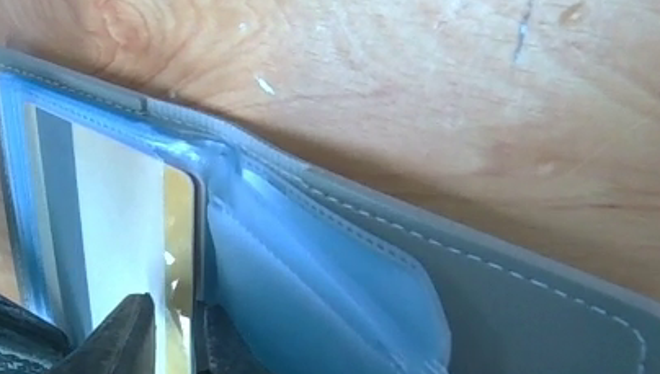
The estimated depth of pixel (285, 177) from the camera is 12.7 cm.
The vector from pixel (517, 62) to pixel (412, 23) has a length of 1.6 cm.
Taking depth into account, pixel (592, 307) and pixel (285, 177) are 5.3 cm apart.
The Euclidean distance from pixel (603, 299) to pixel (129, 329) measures 7.3 cm.
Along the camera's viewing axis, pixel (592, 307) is 10.3 cm out.
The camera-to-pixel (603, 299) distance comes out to 10.2 cm.
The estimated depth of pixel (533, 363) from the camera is 11.0 cm.
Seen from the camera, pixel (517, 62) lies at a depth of 10.2 cm.
